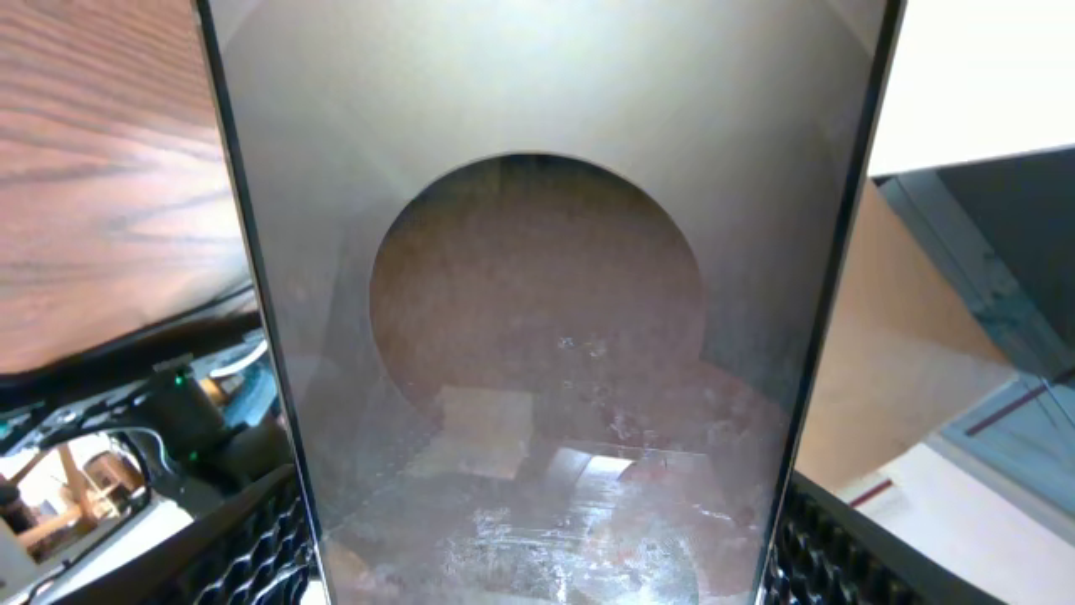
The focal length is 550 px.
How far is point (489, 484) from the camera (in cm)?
8.8
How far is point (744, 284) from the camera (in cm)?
7.4
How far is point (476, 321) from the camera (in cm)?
7.8
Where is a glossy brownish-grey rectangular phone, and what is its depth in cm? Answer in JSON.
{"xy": [550, 175], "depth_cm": 7.0}
